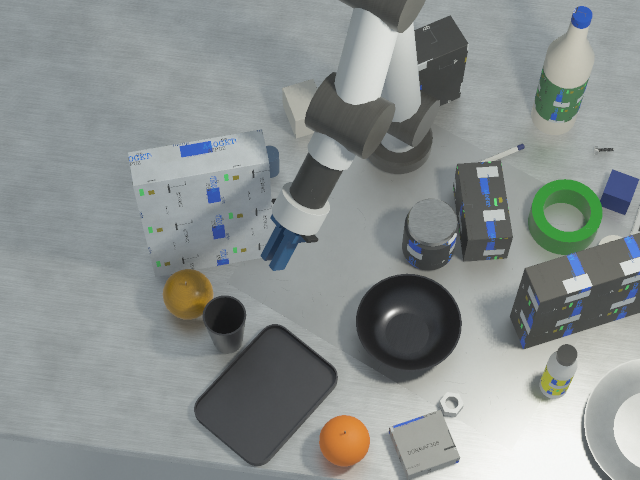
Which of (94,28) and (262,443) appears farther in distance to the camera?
(94,28)

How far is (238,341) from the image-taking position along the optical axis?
7.361 ft

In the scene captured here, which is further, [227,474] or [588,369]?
[227,474]

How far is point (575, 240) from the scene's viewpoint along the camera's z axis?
2.314 m

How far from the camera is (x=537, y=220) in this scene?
7.643ft

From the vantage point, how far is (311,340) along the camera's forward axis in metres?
2.292

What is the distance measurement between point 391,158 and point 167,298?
440 millimetres

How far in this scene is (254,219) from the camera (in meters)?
2.223

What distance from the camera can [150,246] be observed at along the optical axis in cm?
223.6

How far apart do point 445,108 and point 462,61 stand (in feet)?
0.402

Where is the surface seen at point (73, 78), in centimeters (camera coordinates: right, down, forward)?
(-42.3, -27.7, 249.9)

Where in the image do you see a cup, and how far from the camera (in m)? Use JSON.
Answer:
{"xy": [225, 323], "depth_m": 2.285}

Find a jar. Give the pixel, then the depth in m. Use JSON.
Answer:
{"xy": [430, 234], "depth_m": 2.258}

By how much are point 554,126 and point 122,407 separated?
0.847 meters

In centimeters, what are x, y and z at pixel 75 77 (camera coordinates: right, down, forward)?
(-42.0, -27.9, 250.0)

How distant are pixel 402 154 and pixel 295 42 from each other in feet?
0.991

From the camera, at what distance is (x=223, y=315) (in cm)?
226.2

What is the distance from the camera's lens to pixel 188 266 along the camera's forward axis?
232.7cm

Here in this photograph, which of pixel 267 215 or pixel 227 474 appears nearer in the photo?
pixel 267 215
